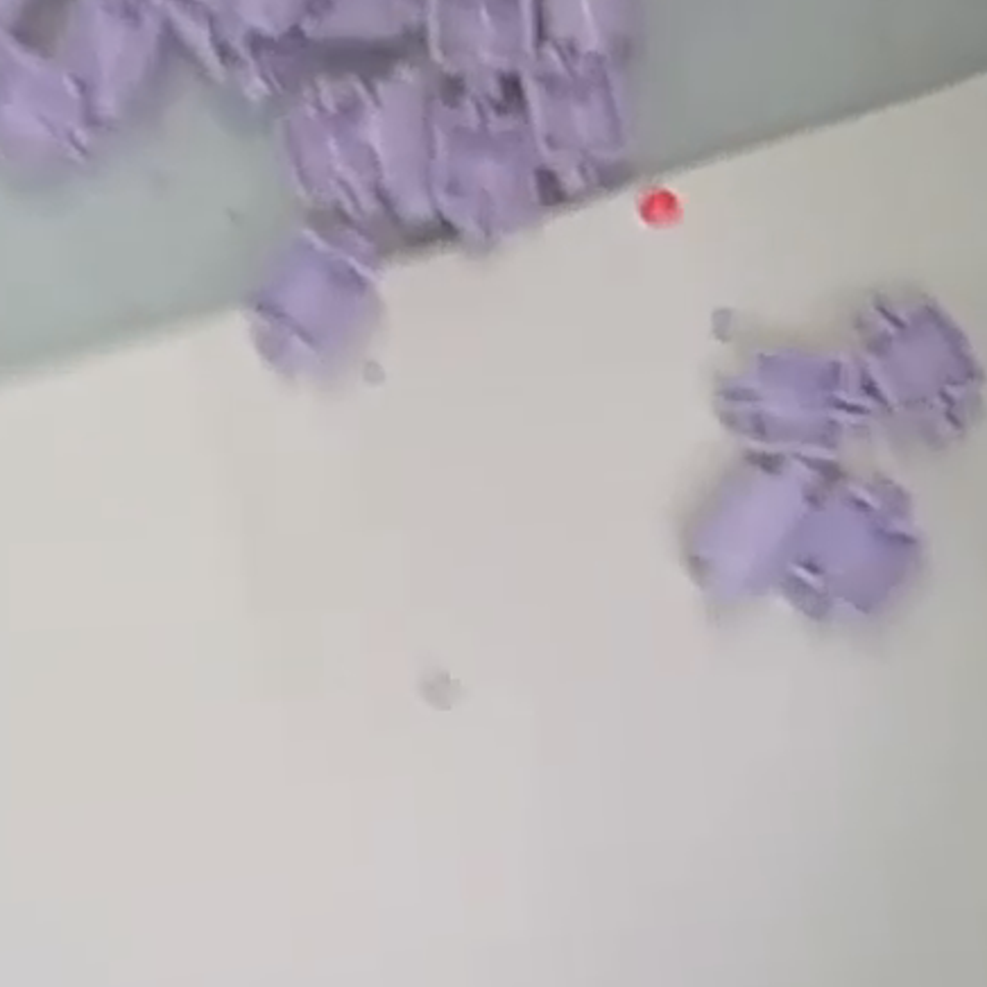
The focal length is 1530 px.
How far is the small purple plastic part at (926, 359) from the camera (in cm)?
28.3
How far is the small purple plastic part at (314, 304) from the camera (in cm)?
29.3
